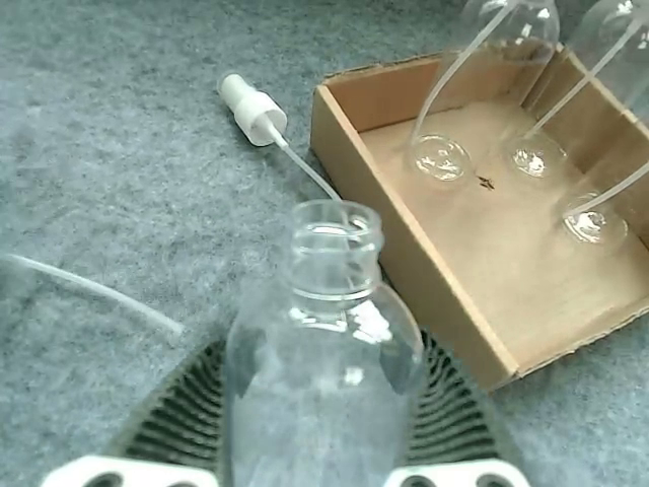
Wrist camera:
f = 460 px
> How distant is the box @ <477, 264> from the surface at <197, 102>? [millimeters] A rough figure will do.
Approximately 175 mm
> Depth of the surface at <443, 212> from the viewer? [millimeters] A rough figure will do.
Approximately 242 mm
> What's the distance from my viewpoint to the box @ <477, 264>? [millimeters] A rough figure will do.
Approximately 229 mm
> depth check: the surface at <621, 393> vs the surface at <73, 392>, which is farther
The surface at <621, 393>
